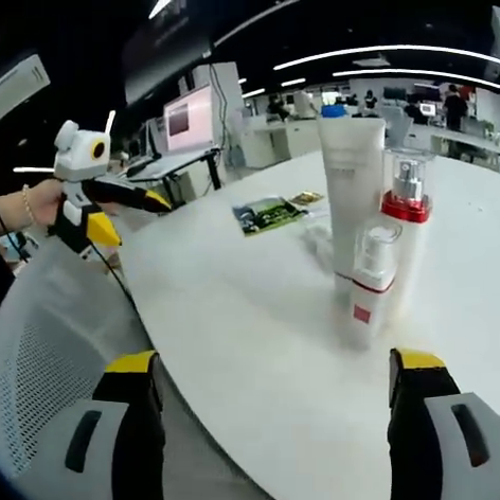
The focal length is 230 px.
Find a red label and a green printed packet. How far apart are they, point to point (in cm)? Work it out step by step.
Red label: at (362, 314), depth ≈ 16.2 cm
Green printed packet: at (268, 213), depth ≈ 46.1 cm
Offset across the image ≈ 15.7 cm
Depth offset = 46.1 - 16.2 = 29.9 cm
Straight-line distance = √(offset across the image² + depth offset²) = √(15.7² + 29.9²) = 33.8 cm
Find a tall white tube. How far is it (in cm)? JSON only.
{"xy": [352, 191], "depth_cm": 17.5}
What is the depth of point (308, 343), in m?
0.21
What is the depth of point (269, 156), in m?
3.65
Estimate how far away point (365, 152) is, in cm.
15.0
